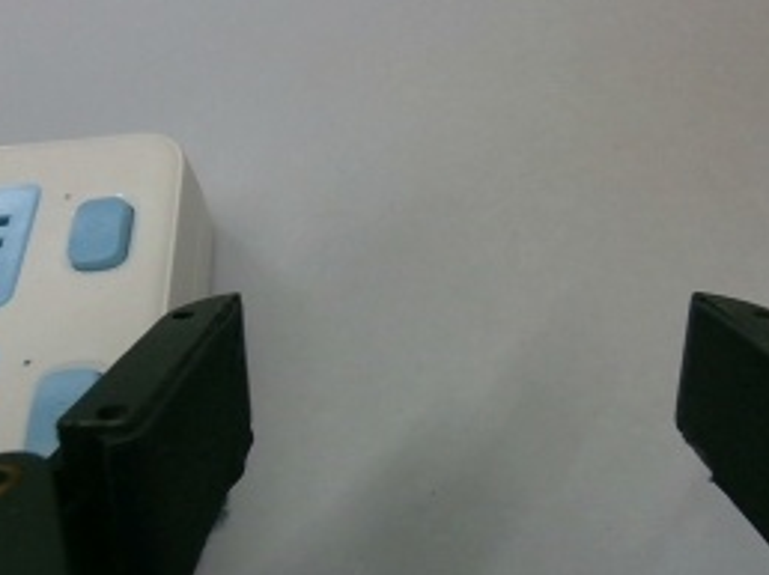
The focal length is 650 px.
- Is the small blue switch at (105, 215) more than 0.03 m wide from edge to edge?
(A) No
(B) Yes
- (A)
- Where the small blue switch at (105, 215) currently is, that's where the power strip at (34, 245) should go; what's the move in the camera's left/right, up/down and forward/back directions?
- right by 0.014 m, up by 0.007 m, forward by 0.003 m
